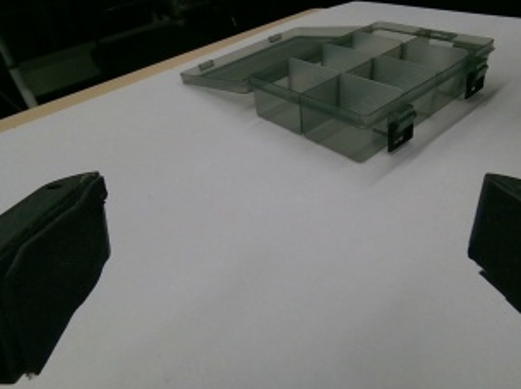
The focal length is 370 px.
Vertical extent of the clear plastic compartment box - 4.8 cm
